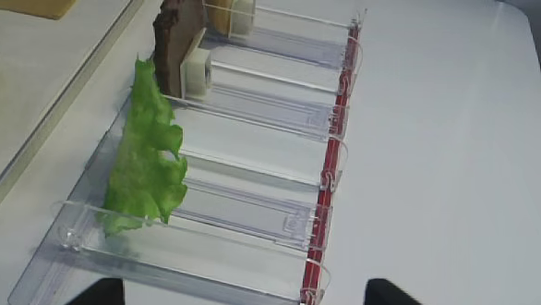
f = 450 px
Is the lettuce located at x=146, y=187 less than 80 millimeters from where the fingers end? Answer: no
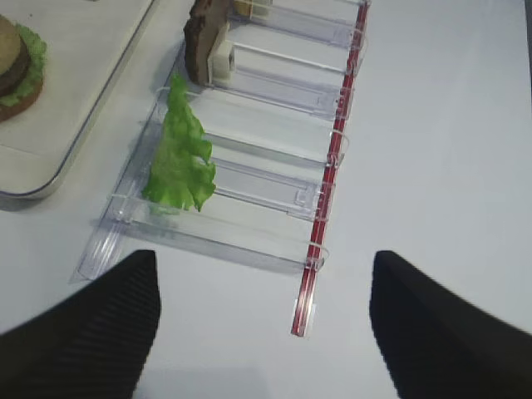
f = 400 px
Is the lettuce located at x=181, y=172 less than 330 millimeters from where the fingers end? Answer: yes
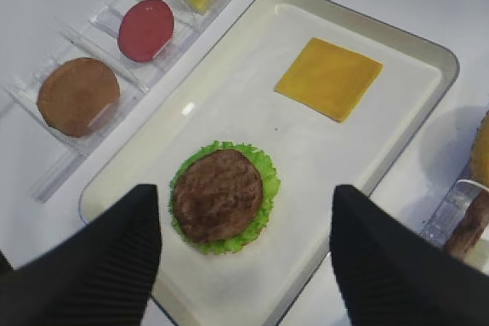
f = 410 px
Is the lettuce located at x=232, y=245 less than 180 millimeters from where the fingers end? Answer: no
